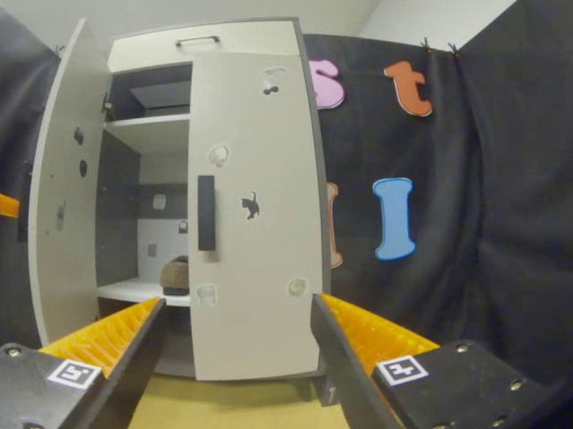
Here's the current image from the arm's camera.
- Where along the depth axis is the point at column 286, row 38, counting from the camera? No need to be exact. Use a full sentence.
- Seen from the camera, the point at column 286, row 38 lies at a depth of 608mm.
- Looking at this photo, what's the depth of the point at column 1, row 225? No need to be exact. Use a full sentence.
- The distance between the lens and the point at column 1, row 225 is 673mm.
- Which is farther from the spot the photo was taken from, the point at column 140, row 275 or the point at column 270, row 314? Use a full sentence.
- Between the point at column 140, row 275 and the point at column 270, row 314, the one lying at greater depth is the point at column 140, row 275.
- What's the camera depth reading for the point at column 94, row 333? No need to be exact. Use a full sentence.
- The point at column 94, row 333 is at a depth of 91mm.
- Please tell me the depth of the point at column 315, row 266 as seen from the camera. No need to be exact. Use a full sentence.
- The point at column 315, row 266 is at a depth of 538mm.
